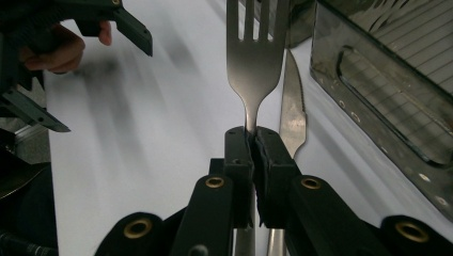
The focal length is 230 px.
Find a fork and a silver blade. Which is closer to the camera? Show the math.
Fork: pixel (253, 56), depth ≈ 9.2 cm
Silver blade: pixel (293, 116), depth ≈ 19.1 cm
Compare the depths: 9.2 < 19.1
Closer to the camera: fork
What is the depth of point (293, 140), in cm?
18.2
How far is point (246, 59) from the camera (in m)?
0.093
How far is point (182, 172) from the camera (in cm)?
19.7
